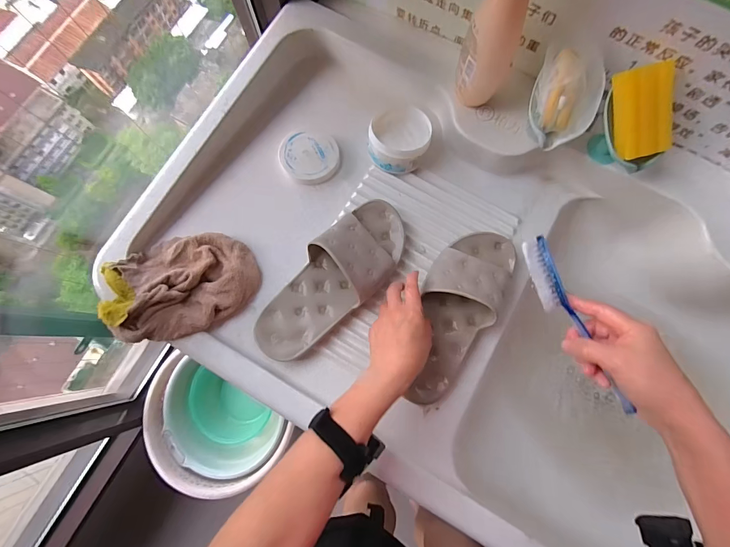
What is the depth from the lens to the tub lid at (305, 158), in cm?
56.2
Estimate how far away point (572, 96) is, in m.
0.459
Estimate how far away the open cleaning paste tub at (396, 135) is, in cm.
55.8
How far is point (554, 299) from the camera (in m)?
0.349
